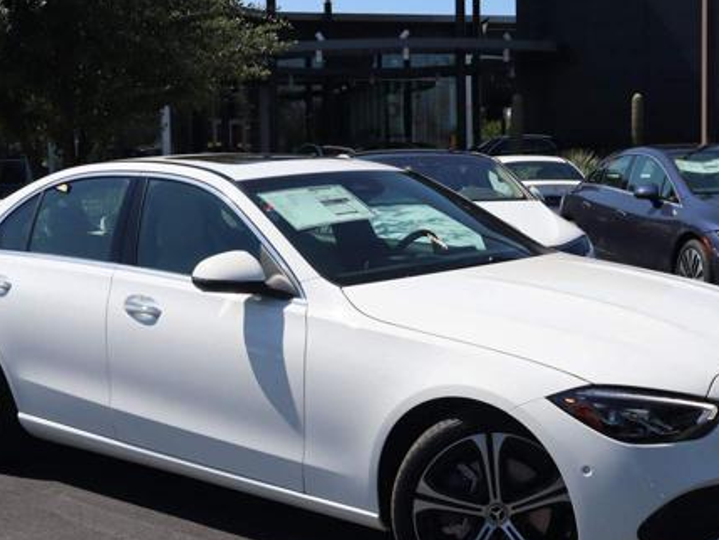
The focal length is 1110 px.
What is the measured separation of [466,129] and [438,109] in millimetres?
2057

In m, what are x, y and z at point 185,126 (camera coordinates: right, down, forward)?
(-5.90, -4.85, 37.71)

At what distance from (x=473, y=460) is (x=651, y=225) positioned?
681 centimetres

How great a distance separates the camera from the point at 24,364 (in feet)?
17.0

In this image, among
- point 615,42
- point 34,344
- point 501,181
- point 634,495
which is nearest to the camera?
point 634,495

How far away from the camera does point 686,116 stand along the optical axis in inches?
1259

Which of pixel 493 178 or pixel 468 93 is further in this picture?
pixel 468 93

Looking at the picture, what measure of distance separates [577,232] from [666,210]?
54.3 inches

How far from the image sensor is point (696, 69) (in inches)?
1243

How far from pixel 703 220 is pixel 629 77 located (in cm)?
2468

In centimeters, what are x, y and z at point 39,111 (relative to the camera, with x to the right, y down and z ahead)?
(-267, -132, 929)

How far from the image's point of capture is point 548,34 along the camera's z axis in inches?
1382

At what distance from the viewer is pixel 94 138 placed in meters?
9.80

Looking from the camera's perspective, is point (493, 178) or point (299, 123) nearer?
point (493, 178)

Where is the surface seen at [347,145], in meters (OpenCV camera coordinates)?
(-0.45, -4.76, 42.41)

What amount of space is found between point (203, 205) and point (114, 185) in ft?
2.05

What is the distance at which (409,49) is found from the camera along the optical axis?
111ft

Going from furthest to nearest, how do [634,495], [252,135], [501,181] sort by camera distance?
[252,135]
[501,181]
[634,495]

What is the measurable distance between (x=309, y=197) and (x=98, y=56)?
4694 mm

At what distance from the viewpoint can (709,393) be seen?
11.2ft

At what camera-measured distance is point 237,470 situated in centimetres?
433

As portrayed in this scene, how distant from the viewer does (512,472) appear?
3.60 meters

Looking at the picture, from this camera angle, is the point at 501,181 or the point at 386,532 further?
the point at 501,181
